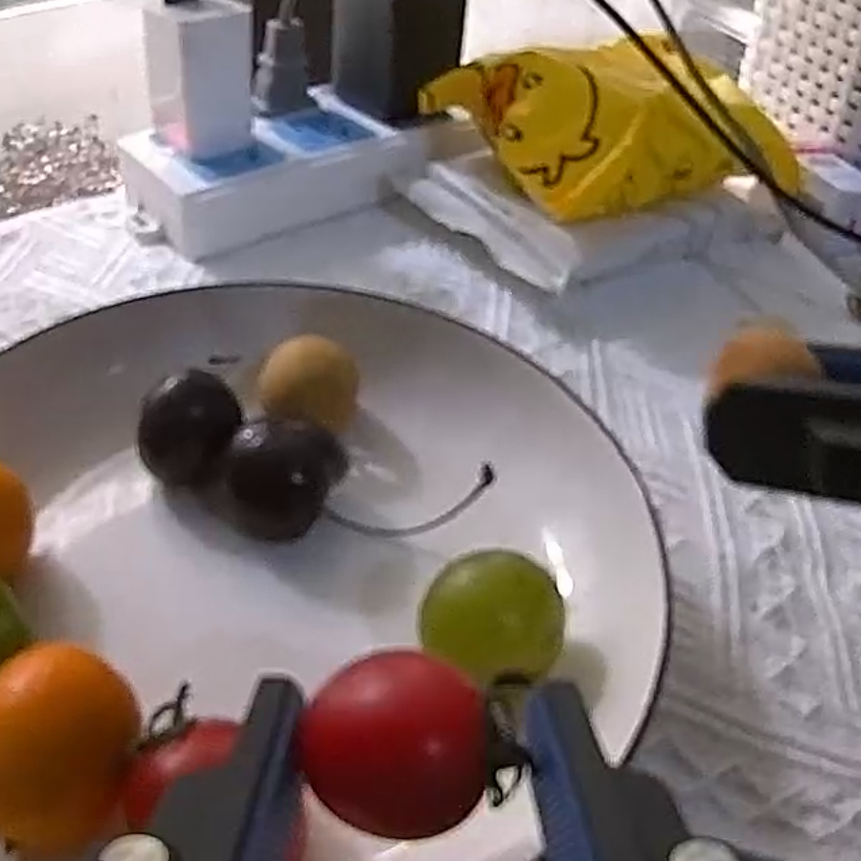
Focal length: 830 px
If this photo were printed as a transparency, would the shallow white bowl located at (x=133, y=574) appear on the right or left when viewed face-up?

Left.

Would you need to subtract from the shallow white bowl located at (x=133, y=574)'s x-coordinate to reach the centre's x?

No.

